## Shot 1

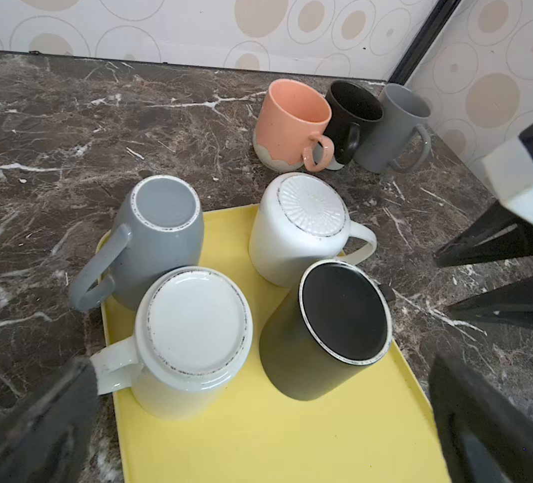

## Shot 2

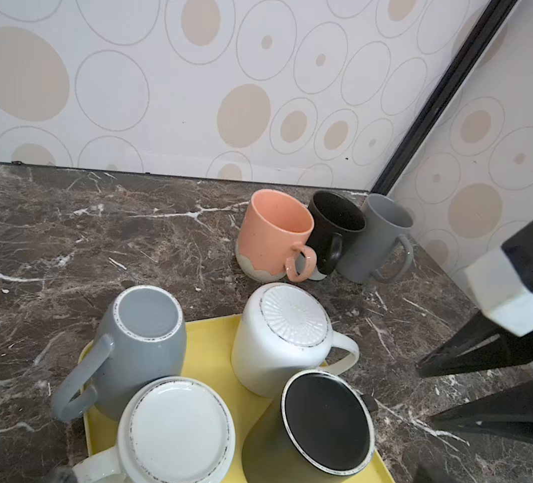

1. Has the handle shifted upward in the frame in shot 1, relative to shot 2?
yes
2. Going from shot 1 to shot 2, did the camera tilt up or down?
up
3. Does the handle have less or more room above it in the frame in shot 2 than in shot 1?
more
